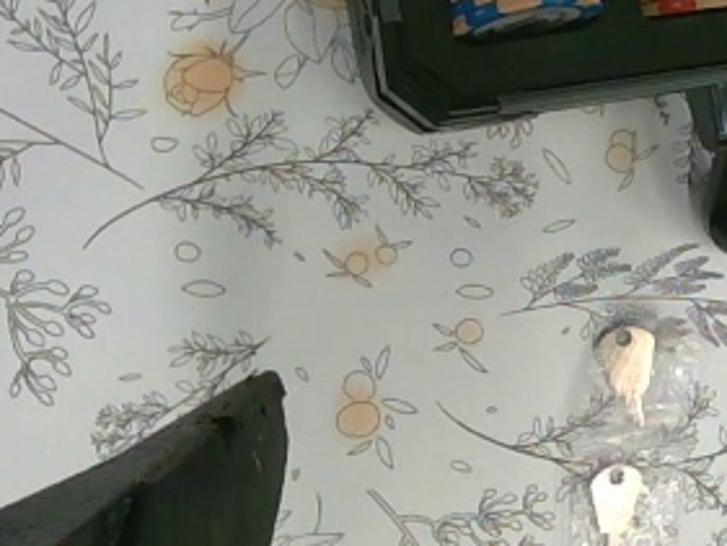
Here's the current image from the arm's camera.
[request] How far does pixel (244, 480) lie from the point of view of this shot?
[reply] 13.3 cm.
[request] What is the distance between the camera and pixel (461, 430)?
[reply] 31.2 cm.
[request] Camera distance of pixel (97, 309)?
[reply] 29.3 cm.
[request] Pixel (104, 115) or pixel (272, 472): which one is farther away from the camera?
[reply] Pixel (104, 115).
